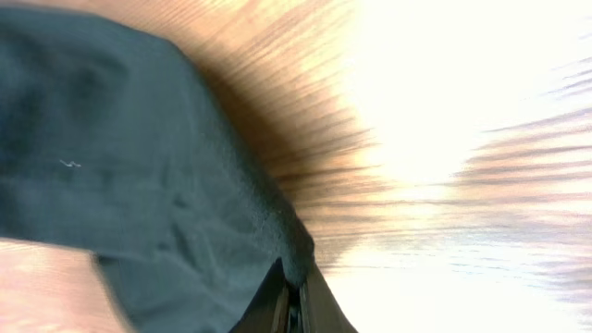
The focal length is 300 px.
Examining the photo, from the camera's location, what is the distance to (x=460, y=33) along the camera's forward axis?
0.141 m

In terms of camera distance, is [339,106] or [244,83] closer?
[339,106]

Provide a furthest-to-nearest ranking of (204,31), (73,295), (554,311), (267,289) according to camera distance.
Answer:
(73,295)
(204,31)
(554,311)
(267,289)

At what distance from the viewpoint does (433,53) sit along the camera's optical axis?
14.7 centimetres

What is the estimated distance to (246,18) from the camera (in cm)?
19.8

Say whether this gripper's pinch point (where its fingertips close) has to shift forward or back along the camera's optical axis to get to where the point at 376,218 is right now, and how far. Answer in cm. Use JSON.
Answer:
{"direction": "forward", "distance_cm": 7.9}

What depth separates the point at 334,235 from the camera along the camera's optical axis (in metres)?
0.188

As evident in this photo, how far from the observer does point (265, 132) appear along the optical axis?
203 mm

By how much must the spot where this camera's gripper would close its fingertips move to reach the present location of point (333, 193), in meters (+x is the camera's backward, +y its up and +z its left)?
(-0.090, 0.017, -0.025)

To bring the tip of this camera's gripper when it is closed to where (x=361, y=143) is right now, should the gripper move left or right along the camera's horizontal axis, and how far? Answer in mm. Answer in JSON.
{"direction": "right", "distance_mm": 39}

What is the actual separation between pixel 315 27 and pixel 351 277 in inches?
6.03

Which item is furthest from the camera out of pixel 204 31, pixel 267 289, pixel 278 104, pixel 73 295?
pixel 73 295

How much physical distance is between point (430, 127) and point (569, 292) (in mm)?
96

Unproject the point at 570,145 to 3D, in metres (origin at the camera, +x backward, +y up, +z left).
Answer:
(-0.127, 0.008, -0.118)

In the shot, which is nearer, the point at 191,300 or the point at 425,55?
the point at 425,55

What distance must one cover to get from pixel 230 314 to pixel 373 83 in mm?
201

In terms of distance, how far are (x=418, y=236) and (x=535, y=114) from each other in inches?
3.12

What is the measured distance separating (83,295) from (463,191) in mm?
437

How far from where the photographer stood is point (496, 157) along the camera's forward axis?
0.462ft

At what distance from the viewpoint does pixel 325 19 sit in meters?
0.172

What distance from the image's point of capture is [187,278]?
0.841 ft

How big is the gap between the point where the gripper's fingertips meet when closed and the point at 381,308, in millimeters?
112

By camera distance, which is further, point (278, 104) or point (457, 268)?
point (278, 104)

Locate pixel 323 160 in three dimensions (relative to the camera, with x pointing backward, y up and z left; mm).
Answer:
(-185, 3, -18)

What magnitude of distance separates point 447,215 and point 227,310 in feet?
0.593

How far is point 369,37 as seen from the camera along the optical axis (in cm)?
16.1

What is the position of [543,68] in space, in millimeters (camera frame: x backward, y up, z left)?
(-128, 41, -108)
